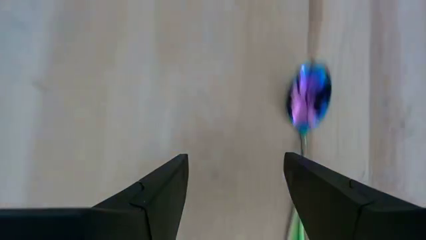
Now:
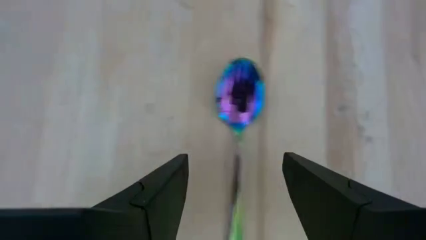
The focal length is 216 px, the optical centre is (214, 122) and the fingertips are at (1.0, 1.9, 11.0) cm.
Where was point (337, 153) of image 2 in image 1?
[380, 146]
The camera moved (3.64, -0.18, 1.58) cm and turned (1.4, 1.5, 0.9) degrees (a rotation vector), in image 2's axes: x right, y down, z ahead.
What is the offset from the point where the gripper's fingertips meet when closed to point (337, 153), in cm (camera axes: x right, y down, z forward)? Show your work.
Match in image 1: (380, 146)
Lens distortion: small
With the camera's turn undone = (380, 146) rotated by (-1.4, -1.5, -0.9) degrees = (372, 148)
Disparity in x = 372 - 337 = 35 px
Pixels from centre = 372 - 214 = 158 px
Depth = (focal length * move right - pixels from centre * move ahead) / disparity = (216 * 3.64 - 158 * 1.58) / 35 = (786.24 - 249.64) / 35 = 536.6 / 35 = 15.3 cm
Right of the camera = (x - centre x) * depth / focal length = (337 - 214) * 15.3 / 216 = 8.7 cm
Down from the camera = (y - centre y) * depth / focal length = (153 - 122) * 15.3 / 216 = 2.2 cm
Offset = (right, down, depth) - fingertips = (8.7, 2.2, 15.3) - (1.0, 1.9, 11.0) = (7.7, 0.3, 4.3) cm
Is that point where the fingertips would close? no
